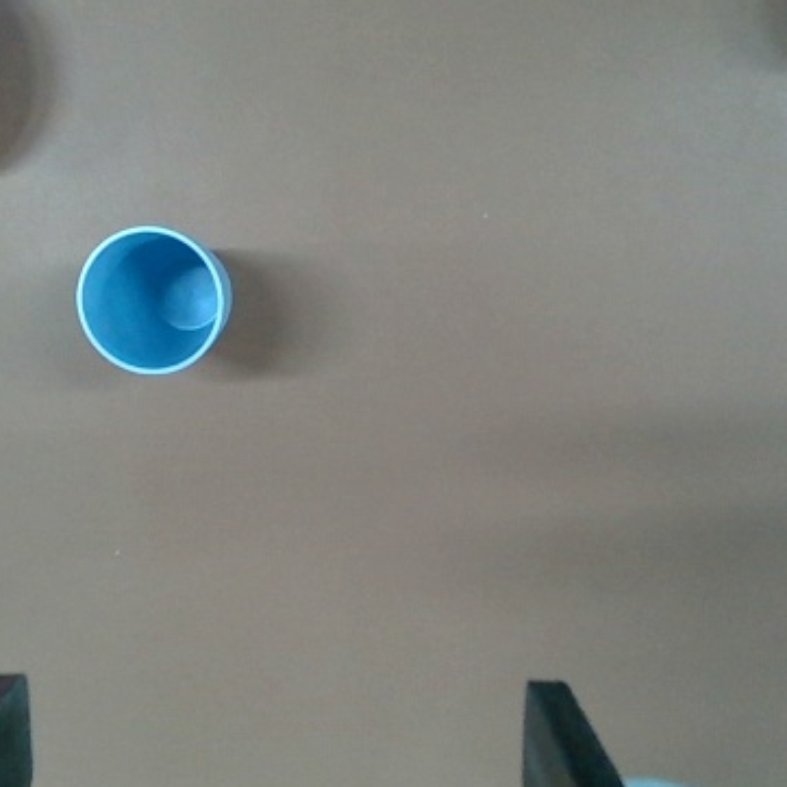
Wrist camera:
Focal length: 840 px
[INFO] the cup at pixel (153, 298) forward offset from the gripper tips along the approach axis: 16 inches
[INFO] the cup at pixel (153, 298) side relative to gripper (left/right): left
